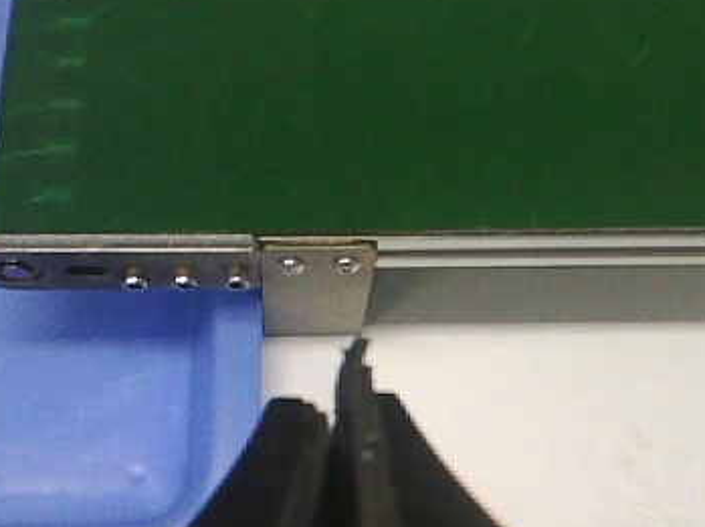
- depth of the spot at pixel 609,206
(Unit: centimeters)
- ~28.5 cm
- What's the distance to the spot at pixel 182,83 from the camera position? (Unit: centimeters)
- ~29.5 cm
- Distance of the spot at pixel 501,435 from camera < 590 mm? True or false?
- true
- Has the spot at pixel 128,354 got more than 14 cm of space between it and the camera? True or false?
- true
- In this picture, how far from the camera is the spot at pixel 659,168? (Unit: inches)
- ~11.5 in
